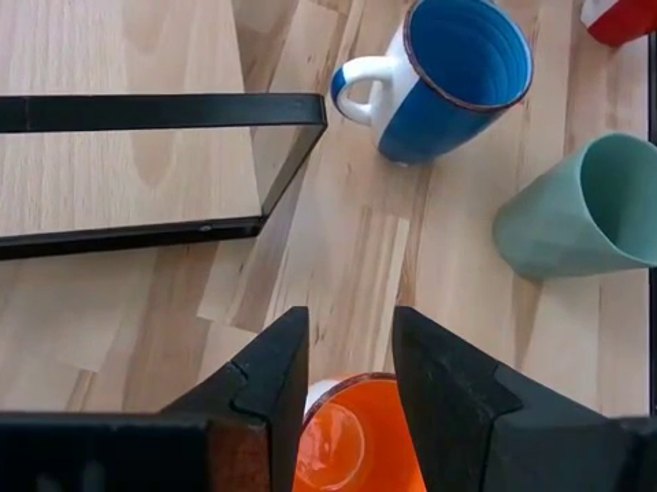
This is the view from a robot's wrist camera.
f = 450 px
Query: Which way, right or left in the image, would the white handle be shoved if the green mug were pushed straight into it? Format: JSON
Result: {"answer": "left"}
Query: To line the green mug up vertically with the white handle in the picture, must the green mug slide to the right? Format: JSON
Result: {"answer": "no"}
